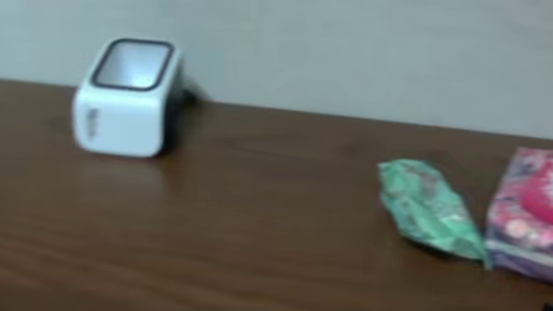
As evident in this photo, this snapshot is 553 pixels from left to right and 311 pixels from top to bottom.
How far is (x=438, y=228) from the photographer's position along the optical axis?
1.228 ft

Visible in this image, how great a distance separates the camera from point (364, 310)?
33.0 cm

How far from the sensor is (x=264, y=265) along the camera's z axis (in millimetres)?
364

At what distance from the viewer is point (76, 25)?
0.612 m

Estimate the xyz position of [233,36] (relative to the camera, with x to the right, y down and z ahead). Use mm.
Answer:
(-50, -139, 589)

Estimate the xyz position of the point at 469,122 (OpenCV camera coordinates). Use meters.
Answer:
(0.227, -0.039, 0.595)

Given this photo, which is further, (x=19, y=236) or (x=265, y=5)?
(x=265, y=5)

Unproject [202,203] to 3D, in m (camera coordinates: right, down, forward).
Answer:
(-0.064, 0.042, 0.430)

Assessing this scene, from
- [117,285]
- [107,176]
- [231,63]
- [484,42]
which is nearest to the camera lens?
[117,285]

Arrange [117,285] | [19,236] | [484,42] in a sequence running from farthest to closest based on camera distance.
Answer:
[484,42]
[19,236]
[117,285]

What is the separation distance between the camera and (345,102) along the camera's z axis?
0.605m

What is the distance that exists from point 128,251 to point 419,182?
0.234 meters

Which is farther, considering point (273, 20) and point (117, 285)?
point (273, 20)

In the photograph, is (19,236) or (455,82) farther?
(455,82)

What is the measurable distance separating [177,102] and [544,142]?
0.422 meters

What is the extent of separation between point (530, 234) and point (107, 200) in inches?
13.19

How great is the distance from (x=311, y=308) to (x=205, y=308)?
7.0 cm

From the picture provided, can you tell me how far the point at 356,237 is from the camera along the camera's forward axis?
1.310 ft

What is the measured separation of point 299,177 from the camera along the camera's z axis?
0.479 m

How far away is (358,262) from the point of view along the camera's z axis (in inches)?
14.65

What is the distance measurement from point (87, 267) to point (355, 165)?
27.4 cm

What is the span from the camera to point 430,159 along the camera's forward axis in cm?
52.6

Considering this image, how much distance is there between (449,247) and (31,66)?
55.6 cm
